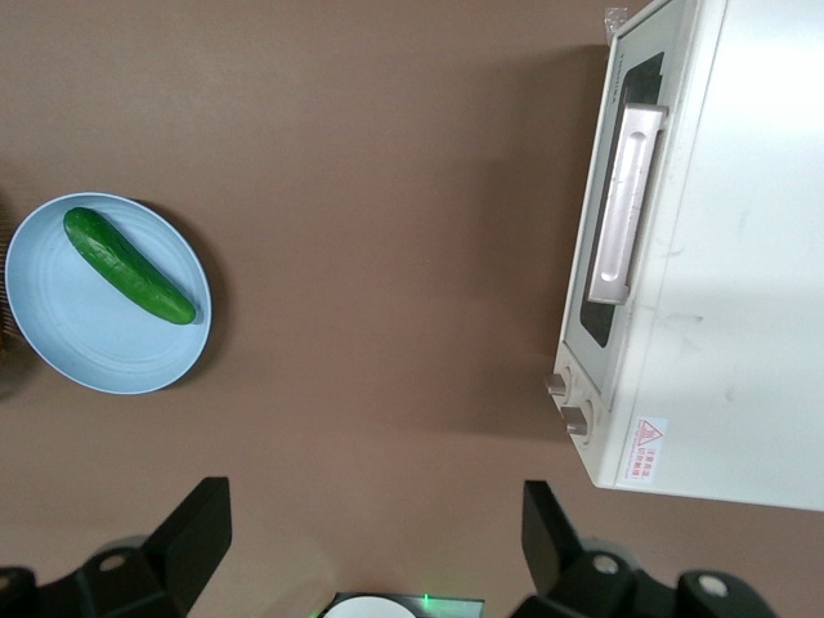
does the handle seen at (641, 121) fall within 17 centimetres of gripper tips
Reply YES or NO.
NO.
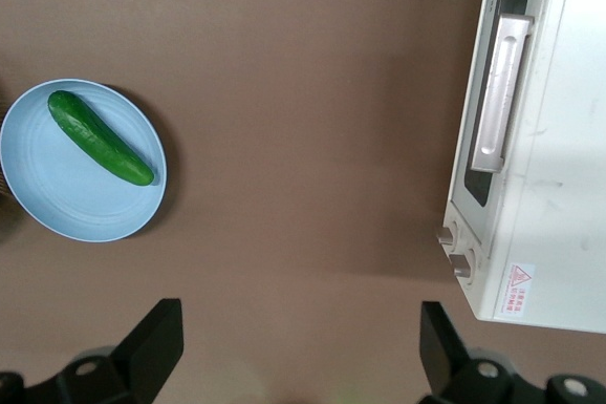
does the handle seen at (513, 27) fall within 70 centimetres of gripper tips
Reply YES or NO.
YES.
